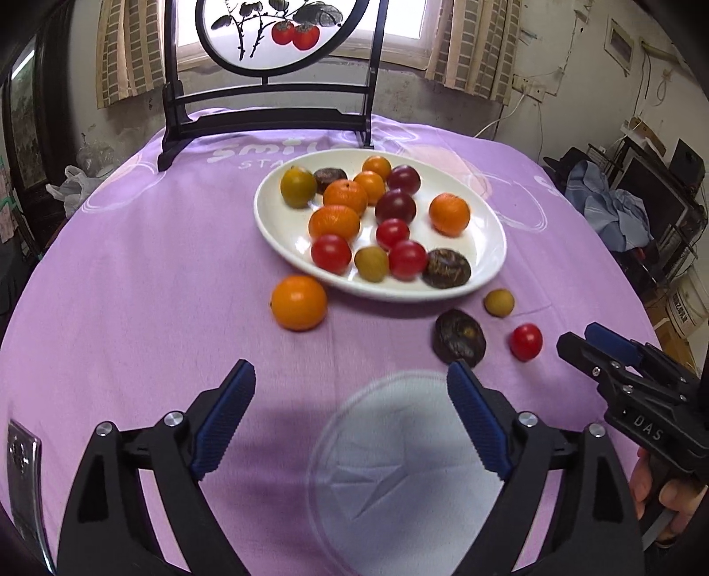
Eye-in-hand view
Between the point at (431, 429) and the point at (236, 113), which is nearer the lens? the point at (431, 429)
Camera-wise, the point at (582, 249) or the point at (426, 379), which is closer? the point at (426, 379)
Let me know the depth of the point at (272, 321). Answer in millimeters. about 193 millimetres
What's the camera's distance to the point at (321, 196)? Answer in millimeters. about 291 millimetres
